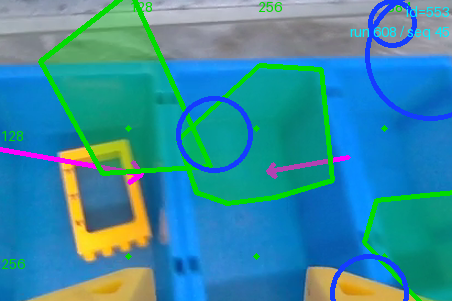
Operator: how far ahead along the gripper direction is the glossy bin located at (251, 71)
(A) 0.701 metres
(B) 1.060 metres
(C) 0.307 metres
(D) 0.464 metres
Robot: (C) 0.307 metres
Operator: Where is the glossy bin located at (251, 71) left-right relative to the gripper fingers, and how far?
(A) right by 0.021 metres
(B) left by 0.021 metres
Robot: (A) right by 0.021 metres
